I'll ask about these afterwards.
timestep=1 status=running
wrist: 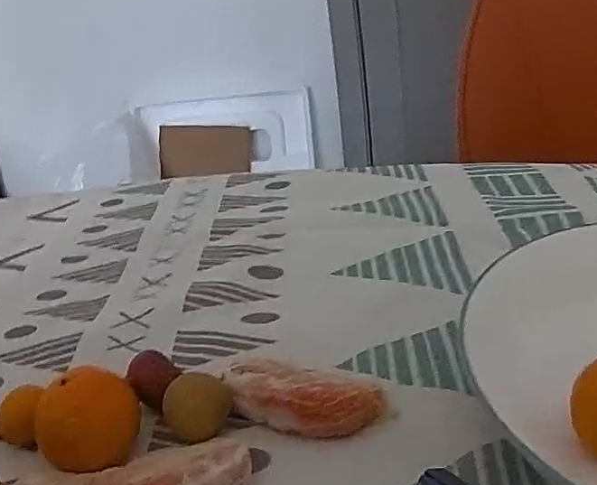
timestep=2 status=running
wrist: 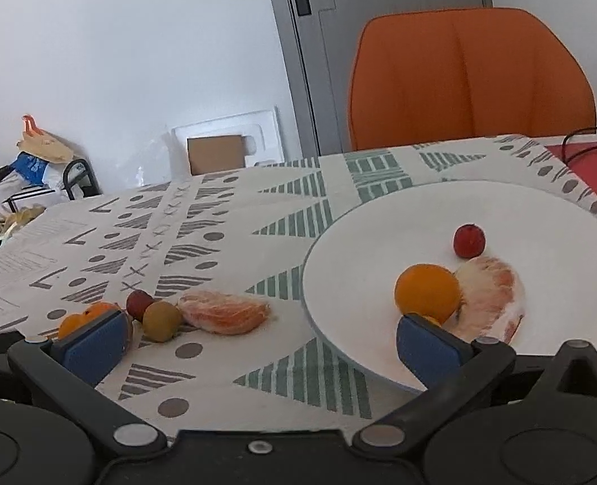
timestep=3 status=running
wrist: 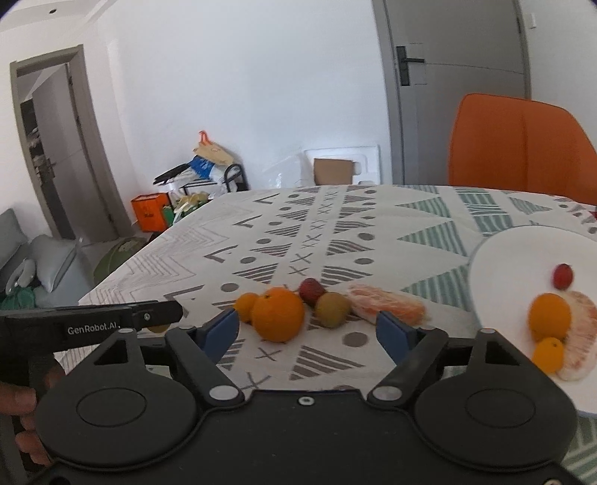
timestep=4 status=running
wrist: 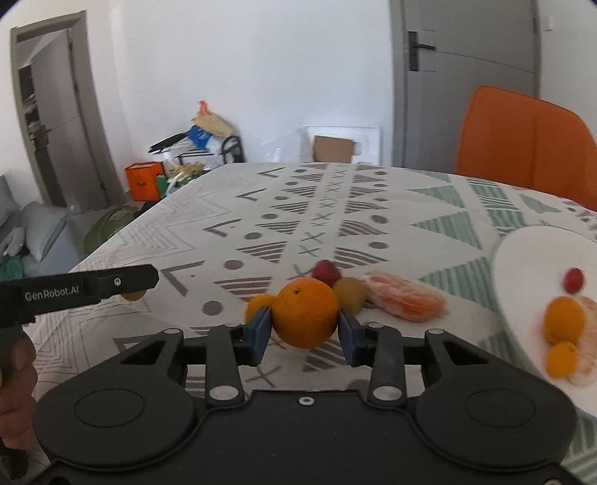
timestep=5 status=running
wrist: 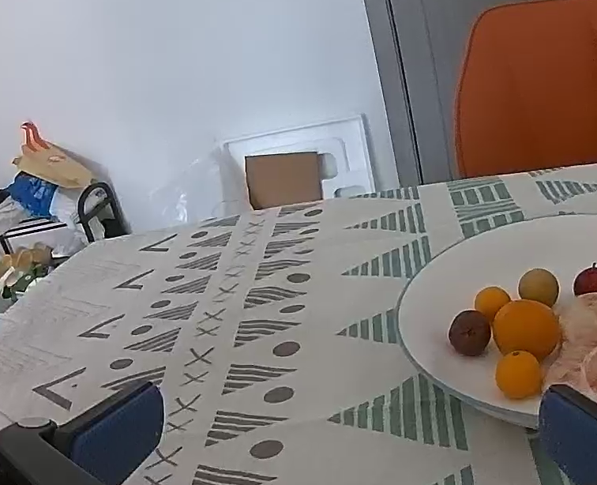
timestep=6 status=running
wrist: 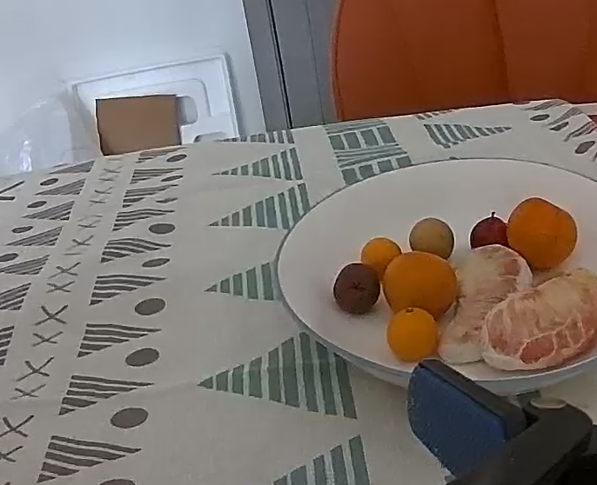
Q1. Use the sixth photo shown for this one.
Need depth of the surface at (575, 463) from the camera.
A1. About 3.2 inches.

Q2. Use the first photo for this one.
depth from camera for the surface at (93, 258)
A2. About 16.0 inches.

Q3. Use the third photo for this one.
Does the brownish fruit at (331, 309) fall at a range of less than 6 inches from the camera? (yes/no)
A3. No.

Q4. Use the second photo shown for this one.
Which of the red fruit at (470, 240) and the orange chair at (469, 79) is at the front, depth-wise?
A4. The red fruit.

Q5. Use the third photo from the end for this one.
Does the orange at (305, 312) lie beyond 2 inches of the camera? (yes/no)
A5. Yes.

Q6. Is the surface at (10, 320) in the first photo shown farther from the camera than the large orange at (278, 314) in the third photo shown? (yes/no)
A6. Yes.

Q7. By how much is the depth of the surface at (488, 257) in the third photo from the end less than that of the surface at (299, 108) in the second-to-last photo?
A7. 61.4 inches.

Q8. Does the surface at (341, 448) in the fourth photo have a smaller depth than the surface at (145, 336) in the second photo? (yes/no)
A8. Yes.

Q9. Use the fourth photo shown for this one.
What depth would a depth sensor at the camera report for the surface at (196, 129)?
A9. About 63.5 inches.

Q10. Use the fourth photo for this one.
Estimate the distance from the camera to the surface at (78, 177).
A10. About 79.4 inches.

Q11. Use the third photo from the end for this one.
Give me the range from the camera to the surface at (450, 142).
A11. About 52.7 inches.

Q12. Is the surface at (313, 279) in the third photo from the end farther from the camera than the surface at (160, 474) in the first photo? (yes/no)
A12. No.

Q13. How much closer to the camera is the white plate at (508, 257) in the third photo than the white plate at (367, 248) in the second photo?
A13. 3.4 inches.

